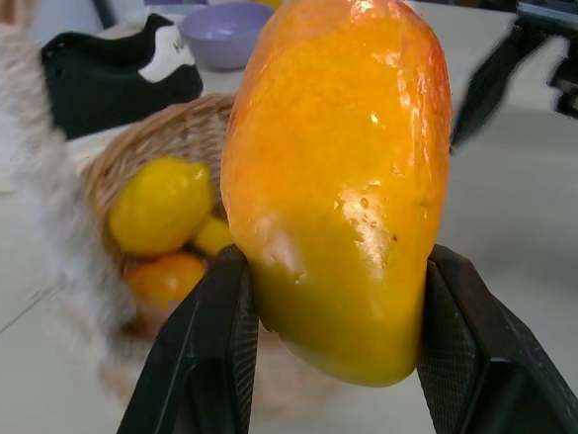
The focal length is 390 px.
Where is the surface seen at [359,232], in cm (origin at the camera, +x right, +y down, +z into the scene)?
(1.3, 0.3, 7.2)

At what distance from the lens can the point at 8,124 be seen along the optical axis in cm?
11.2

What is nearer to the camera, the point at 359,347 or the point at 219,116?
the point at 359,347

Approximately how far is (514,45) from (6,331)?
1.244ft

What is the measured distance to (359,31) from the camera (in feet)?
0.271

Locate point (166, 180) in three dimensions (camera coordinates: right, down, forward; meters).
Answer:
(-0.082, -0.024, 0.263)

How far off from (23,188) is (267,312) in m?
0.094

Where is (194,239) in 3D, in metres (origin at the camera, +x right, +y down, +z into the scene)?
(-0.070, 0.017, 0.289)

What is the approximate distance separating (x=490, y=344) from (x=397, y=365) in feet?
0.064

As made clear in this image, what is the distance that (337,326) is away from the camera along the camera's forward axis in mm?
75

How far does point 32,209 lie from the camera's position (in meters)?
0.127

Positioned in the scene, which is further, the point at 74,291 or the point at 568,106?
the point at 568,106

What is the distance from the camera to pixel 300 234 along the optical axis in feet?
0.243

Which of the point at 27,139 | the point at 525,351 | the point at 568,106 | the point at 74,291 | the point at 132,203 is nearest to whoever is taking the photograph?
the point at 525,351

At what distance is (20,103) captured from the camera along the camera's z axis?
110mm

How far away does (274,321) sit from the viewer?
0.275ft

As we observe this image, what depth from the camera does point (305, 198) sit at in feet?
0.241

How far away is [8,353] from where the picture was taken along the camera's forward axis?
0.909 ft

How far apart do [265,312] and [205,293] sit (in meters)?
0.017

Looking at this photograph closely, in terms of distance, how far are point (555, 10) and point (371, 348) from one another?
0.647 ft

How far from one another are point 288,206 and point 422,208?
26 millimetres

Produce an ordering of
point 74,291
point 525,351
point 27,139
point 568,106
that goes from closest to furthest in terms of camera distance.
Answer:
point 525,351 → point 27,139 → point 74,291 → point 568,106

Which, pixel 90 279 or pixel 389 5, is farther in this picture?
pixel 90 279
